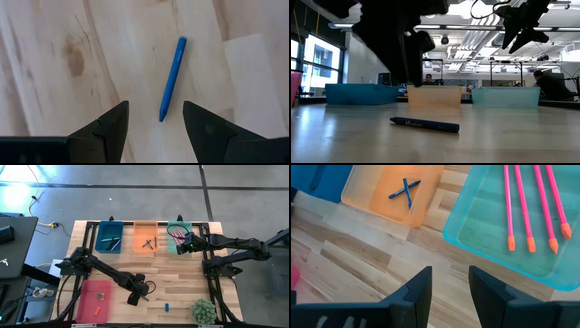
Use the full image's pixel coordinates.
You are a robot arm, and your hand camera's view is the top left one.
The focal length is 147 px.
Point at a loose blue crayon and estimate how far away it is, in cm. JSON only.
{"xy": [172, 77], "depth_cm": 15.1}
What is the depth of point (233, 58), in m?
0.16
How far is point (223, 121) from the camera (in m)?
0.07
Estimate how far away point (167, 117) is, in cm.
15.6
